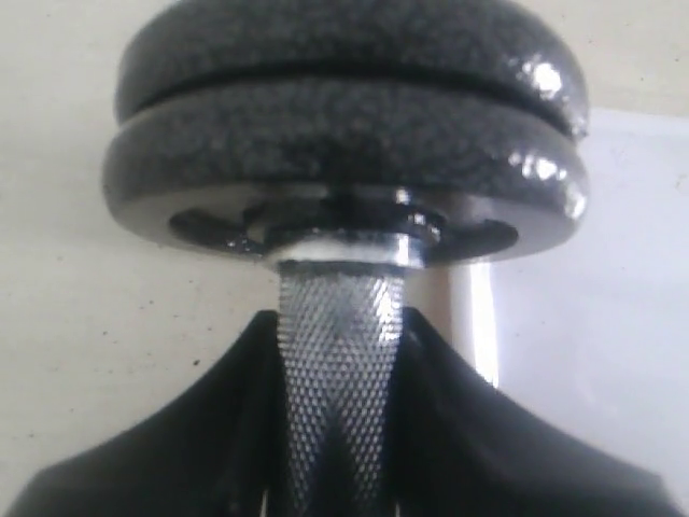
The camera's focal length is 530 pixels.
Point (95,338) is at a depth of 0.140 m.
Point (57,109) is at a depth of 0.148 m.
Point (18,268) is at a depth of 0.138 m.
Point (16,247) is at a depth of 0.139 m.
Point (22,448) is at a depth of 0.131 m.
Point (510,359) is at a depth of 0.178 m.
